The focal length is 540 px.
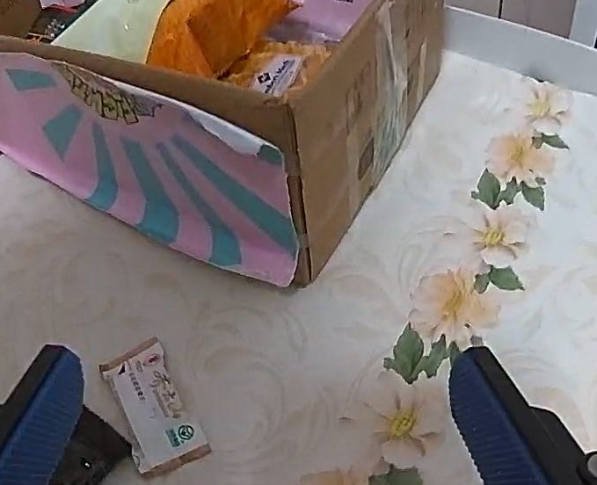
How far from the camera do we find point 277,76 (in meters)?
0.27

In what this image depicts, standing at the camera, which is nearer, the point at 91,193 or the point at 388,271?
the point at 388,271

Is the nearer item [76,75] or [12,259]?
[76,75]

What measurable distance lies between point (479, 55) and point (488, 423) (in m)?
0.27

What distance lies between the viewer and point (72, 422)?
0.10 metres

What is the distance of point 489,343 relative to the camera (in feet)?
0.69

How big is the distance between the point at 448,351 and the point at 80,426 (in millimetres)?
153

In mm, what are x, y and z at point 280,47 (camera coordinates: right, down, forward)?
(-9, -111, 293)

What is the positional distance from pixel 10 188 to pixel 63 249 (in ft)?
0.24

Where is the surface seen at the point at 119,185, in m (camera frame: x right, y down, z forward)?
(-0.088, -0.027, 0.253)

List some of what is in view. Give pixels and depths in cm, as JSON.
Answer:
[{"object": "black packet", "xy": [90, 456], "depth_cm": 18.9}, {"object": "pale green packet", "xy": [137, 3], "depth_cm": 23.9}, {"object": "orange bag", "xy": [225, 20], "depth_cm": 25.8}, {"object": "floral tablecloth", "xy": [437, 299], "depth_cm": 22.6}, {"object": "cardboard box", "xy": [349, 139], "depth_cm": 20.4}]

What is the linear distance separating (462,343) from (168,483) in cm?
12.9

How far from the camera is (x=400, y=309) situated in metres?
0.23

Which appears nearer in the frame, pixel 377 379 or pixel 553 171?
pixel 377 379

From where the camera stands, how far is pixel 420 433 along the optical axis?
193 mm

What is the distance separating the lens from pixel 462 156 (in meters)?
0.27

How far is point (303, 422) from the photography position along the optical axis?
20.0 centimetres

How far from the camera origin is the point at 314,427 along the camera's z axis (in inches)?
7.84
